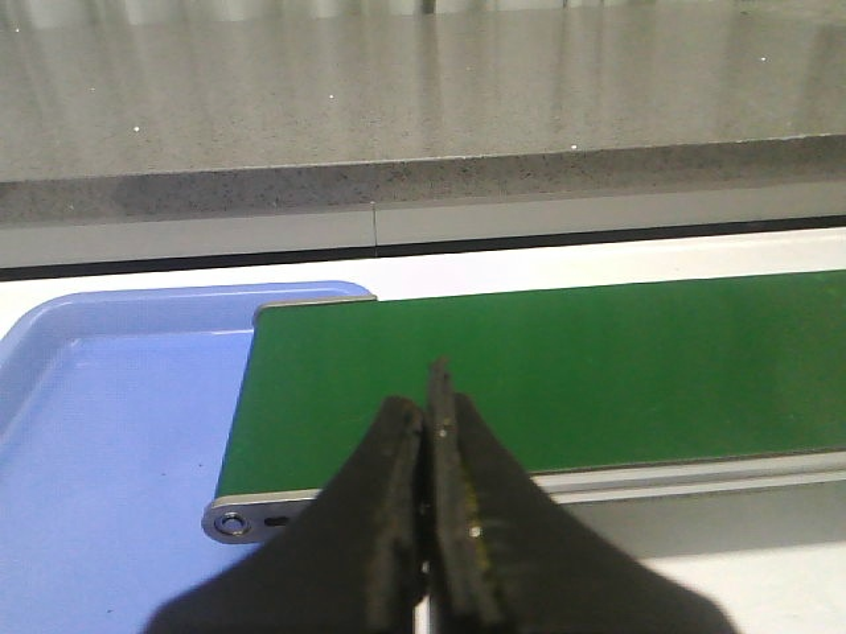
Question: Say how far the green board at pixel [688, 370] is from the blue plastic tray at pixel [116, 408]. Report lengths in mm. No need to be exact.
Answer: 358

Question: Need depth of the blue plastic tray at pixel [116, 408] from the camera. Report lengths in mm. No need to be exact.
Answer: 434

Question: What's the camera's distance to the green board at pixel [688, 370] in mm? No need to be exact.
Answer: 353

